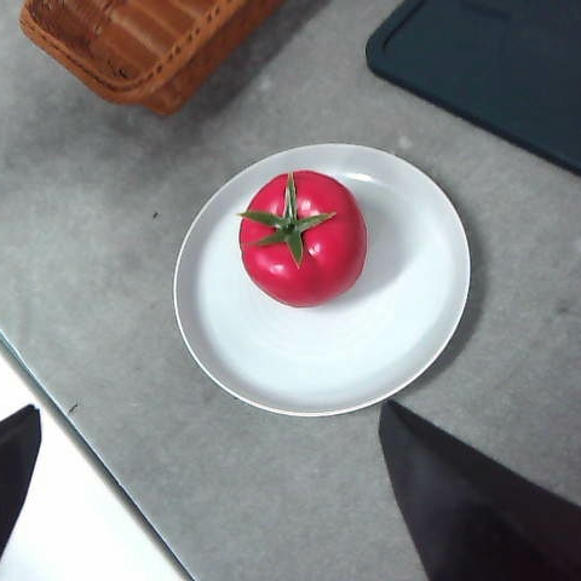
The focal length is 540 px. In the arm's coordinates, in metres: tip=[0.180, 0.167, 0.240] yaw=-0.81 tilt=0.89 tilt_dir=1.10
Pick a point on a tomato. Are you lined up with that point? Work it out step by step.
Tomato: pixel (301, 233)
Going straight down, the gripper lands at: (357, 503)
Offset right in the image ≈ -0.005 m
Offset up in the image ≈ 0.134 m
Image right, in the arm's axes = (cos(yaw), sin(yaw)) = (cos(-0.81), sin(-0.81)) = (0.689, -0.724)
Image up, in the arm's axes = (-sin(yaw), cos(yaw)) = (0.724, 0.689)
Move = offset right × image right + offset up × image up = -0.005 × (0.689, -0.724) + 0.134 × (0.724, 0.689) = (0.094, 0.096) m
Target = tip + move = (0.180, 0.167) + (0.094, 0.096) = (0.274, 0.263) m
Length of the move = √(0.094² + 0.096²) = 0.134 m
Lined up (within 0.02 m)? 0.134 ≥ 0.02, so no
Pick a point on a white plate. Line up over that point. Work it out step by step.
White plate: pixel (339, 356)
Going straight down, the gripper lands at: (357, 503)
Offset right in the image ≈ -0.001 m
Offset up in the image ≈ 0.083 m
Image right, in the arm's axes = (cos(yaw), sin(yaw)) = (cos(-0.81), sin(-0.81)) = (0.689, -0.724)
Image up, in the arm's axes = (-sin(yaw), cos(yaw)) = (0.724, 0.689)
Move = offset right × image right + offset up × image up = -0.001 × (0.689, -0.724) + 0.083 × (0.724, 0.689) = (0.059, 0.058) m
Target = tip + move = (0.180, 0.167) + (0.059, 0.058) = (0.239, 0.225) m
Length of the move = √(0.059² + 0.058²) = 0.083 m
Lined up already (within 0.02 m)? 0.083 ≥ 0.02, so no
